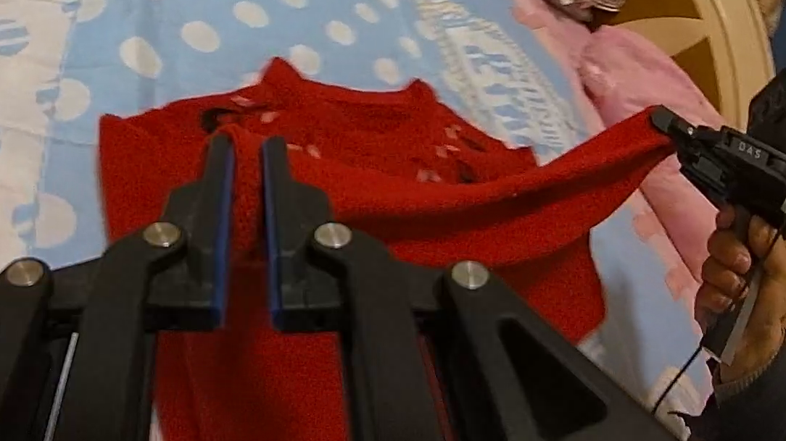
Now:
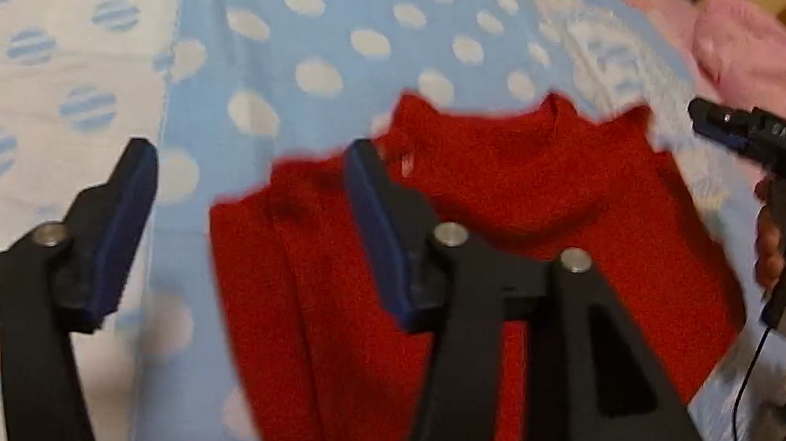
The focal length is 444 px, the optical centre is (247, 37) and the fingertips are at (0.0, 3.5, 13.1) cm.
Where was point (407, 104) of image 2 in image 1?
[276, 69]
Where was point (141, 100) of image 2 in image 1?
[49, 35]
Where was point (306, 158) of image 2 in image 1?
[182, 98]
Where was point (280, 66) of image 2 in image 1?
[169, 22]
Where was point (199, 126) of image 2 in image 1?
[94, 61]
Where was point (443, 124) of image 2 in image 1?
[307, 89]
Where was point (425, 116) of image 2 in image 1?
[291, 81]
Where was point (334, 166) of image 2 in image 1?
[204, 106]
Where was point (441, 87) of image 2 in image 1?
[310, 59]
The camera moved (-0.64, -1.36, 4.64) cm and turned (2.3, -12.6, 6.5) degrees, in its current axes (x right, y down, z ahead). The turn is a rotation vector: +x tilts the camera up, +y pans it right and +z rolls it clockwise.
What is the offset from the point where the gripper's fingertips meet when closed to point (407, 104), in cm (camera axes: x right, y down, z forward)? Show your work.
Same point in image 1: (276, 69)
Lens distortion: too large to triangulate
Estimated depth ≈ 25.3 cm
Right of the camera ≈ 9.6 cm
Down from the camera ≈ 4.0 cm
From the fingertips = (right, down, depth) - fingertips = (9.6, 4.0, 25.3) - (0.0, 3.5, 13.1) = (9.6, 0.5, 12.2) cm
Would closing now pinch that exact spot? no
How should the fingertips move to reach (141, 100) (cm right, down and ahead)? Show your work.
Same point in image 1: (49, 35)
Lens distortion: small
With the camera's turn undone = (49, 35) rotated by (-2.3, 12.6, -6.5) degrees = (159, 68)
Disparity in y = 68 - 100 = -32 px
Pixels from centre = 68 - 37 = 31 px
Depth = (focal length × move down - pixels from centre × move ahead) / disparity = (444 × (-1.36) - 31 × 4.64) / (-32) = (-603.84 - 143.84) / (-32) = -747.68 / (-32) = 23.4 cm
Right of the camera = (x - centre x) × depth / focal length = (141 - 247) × 23.4 / 444 = -5.6 cm
Down from the camera = (y - centre y) × depth / focal length = (100 - 37) × 23.4 / 444 = 3.3 cm
From the fingertips = (right, down, depth) - fingertips = (-5.6, 3.3, 23.4) - (0.0, 3.5, 13.1) = (-5.6, -0.2, 10.3) cm
Would closing now pinch that exact spot? no
